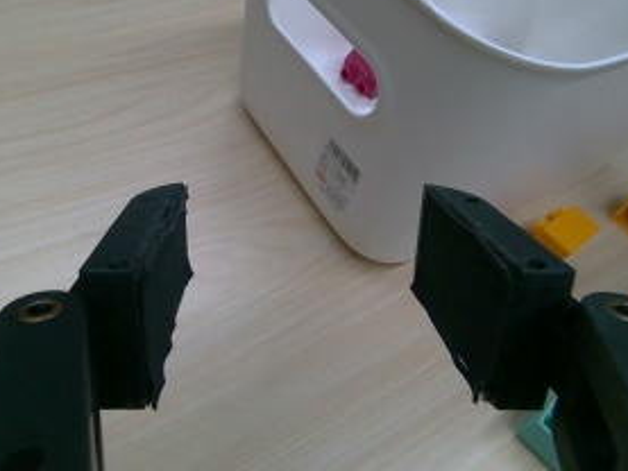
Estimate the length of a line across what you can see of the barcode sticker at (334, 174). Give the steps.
True size: about 2.4 cm
Endpoints: (320, 160), (353, 192)
Apparent size = sqrt((353 - 320)^2 + (192 - 160)^2) = 46 px
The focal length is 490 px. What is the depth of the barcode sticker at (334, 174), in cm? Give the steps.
Depth = focal length * true size / apparent size = 490 * 2.4 / 46 = 25.6 cm
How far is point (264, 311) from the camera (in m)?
0.246
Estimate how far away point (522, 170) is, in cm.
21.7
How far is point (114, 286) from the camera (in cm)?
7.2
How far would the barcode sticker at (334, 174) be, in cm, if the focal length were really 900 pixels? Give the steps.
Depth = focal length * true size / apparent size = 900 * 2.4 / 46 = 47.0 cm
